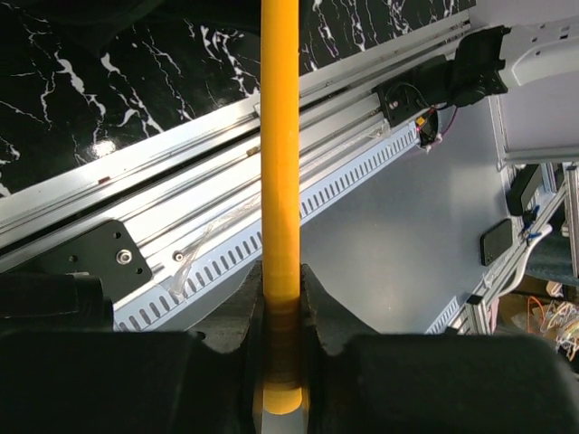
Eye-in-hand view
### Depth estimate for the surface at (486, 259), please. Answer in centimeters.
~78.2 cm

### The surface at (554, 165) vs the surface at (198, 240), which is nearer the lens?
The surface at (198, 240)

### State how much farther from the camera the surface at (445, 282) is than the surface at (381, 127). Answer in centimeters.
~15.0 cm

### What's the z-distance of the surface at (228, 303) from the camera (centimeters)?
~9.4 cm

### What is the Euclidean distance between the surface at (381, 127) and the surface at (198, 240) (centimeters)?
~33.8 cm

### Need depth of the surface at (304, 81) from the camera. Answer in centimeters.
~45.7 cm

